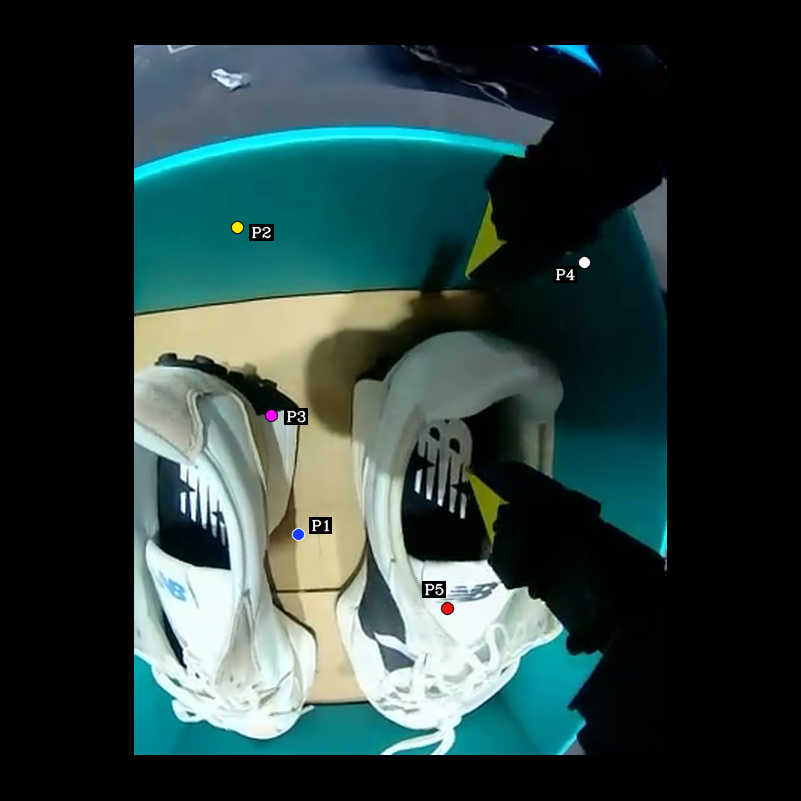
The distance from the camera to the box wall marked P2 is 11.1 centimetres.
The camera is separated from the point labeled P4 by 13.5 centimetres.
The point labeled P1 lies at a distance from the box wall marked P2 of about 18.6 centimetres.
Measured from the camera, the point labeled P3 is 16.7 centimetres away.
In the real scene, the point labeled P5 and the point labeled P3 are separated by 13.3 centimetres, point to point.
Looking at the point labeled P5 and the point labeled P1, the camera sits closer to the point labeled P5.
